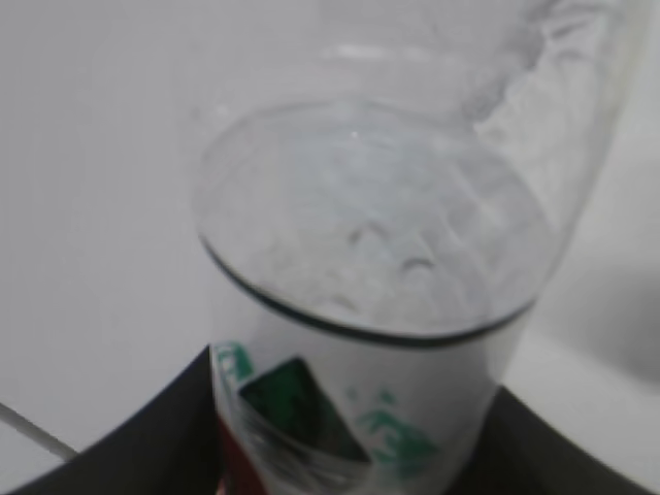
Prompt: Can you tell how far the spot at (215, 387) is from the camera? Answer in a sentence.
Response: The depth is 9.6 centimetres.

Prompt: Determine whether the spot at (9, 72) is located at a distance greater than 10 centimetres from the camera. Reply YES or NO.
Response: YES

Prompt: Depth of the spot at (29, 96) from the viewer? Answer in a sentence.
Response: I'd say 26.6 centimetres.

